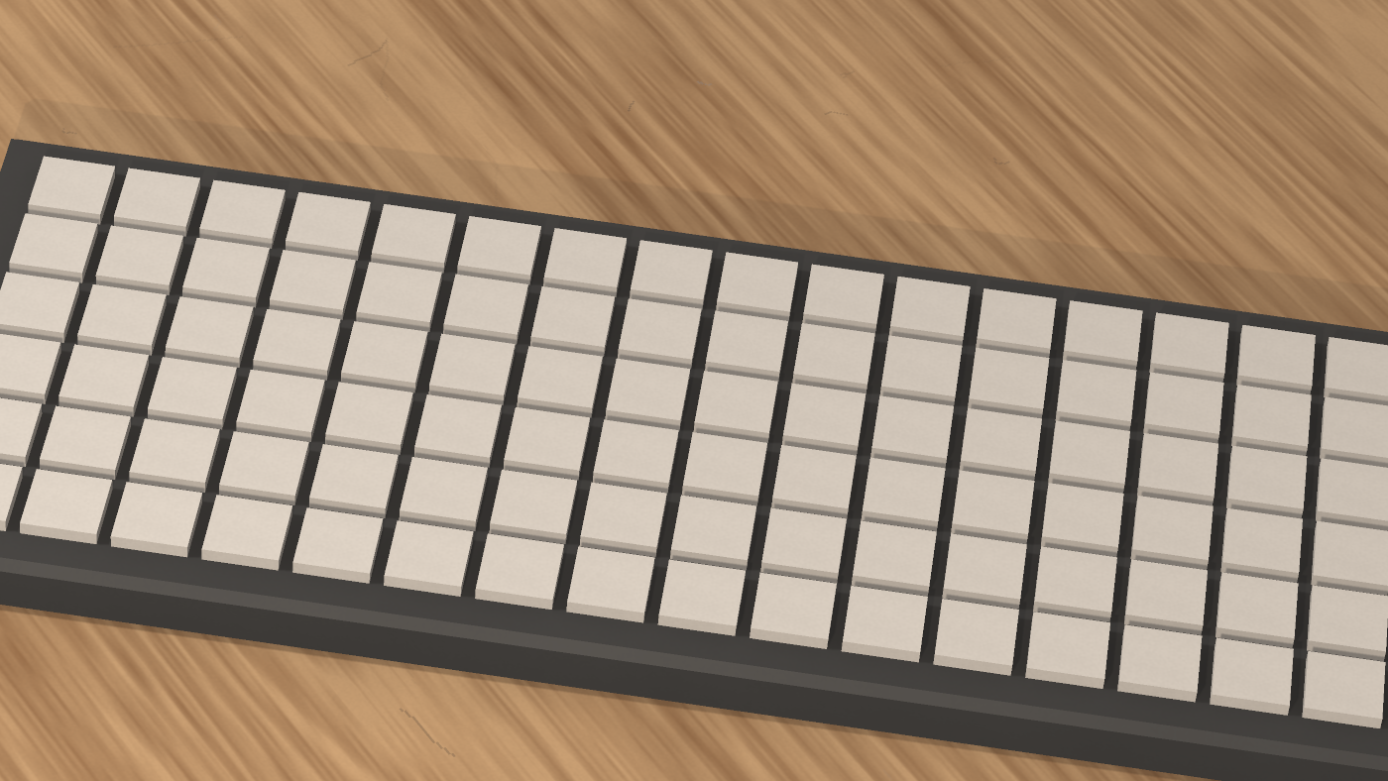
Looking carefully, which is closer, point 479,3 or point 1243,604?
point 1243,604

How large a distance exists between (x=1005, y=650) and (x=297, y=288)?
178mm

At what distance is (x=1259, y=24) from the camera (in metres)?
1.300

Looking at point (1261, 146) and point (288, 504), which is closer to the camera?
point (288, 504)

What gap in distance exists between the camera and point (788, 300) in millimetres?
1196

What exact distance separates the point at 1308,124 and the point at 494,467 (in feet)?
0.763

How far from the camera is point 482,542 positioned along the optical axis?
44.93 inches

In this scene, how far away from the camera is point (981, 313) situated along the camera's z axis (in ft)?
3.927

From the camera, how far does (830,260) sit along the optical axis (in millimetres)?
1210

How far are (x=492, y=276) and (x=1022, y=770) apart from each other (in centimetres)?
16.8

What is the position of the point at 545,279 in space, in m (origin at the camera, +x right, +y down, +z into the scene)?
(-0.032, -0.024, 1.196)

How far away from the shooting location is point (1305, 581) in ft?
3.773

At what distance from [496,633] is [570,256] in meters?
0.111

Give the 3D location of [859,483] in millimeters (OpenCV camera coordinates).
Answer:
(35, 20, 1161)

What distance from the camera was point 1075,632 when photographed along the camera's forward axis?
3.710ft

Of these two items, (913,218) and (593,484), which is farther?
(913,218)

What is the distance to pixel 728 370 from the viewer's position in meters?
1.181

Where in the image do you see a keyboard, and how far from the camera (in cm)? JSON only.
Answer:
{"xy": [693, 469], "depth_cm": 115.7}
